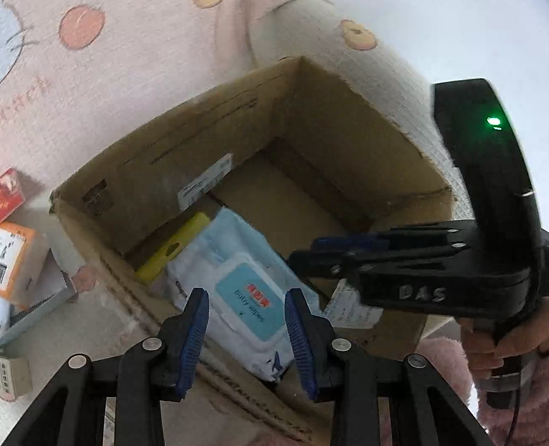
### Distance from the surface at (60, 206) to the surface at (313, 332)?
14.5 cm

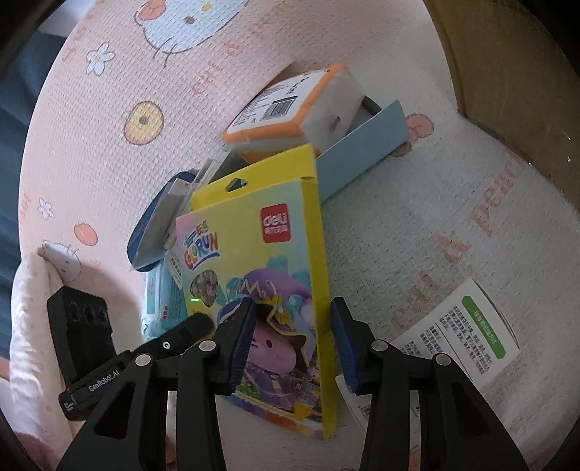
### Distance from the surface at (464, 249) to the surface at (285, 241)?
12.6 cm

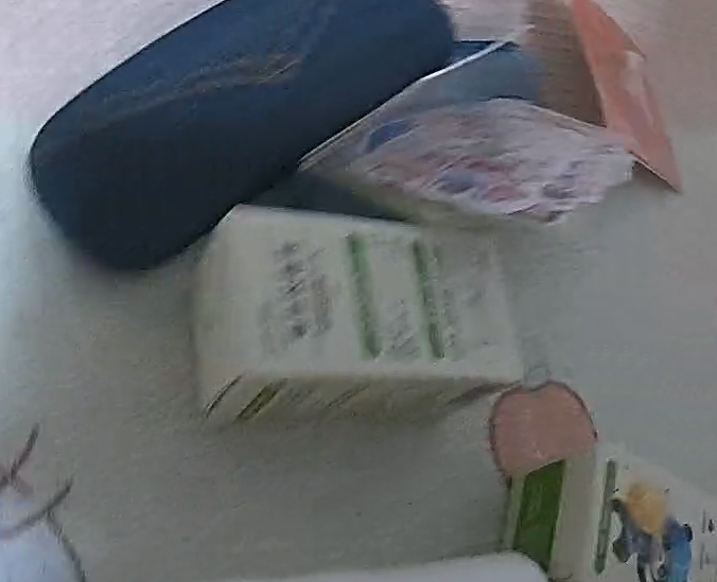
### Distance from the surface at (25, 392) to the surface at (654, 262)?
29.1 cm

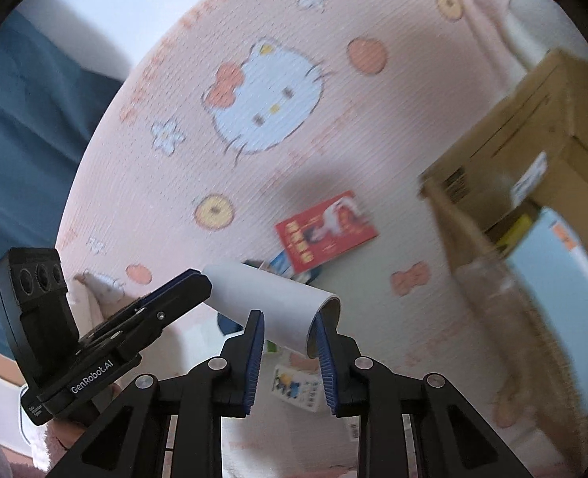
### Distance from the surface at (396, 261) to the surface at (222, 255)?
32.5 cm

